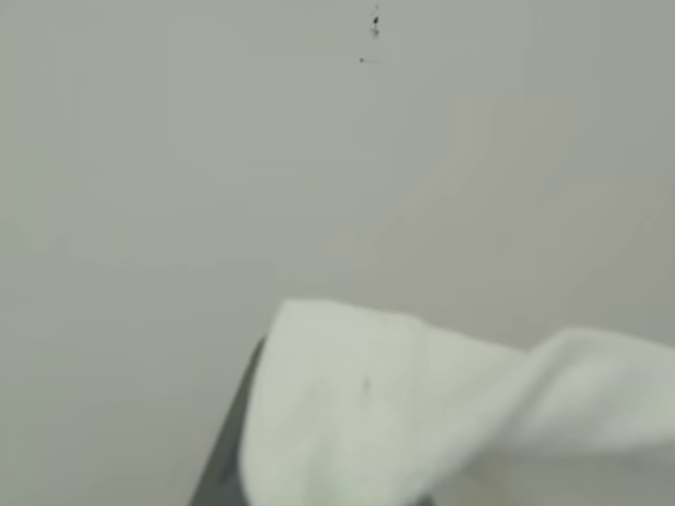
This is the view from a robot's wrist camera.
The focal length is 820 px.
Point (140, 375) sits 16.4 in from the camera.
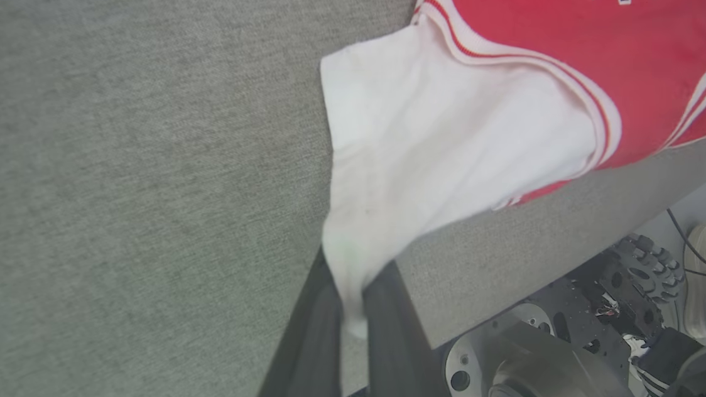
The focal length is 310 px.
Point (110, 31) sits 4.6 in from the camera.
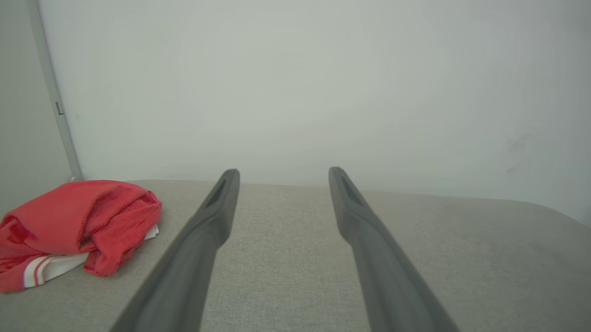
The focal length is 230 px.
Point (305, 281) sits 10.7 in from the camera.
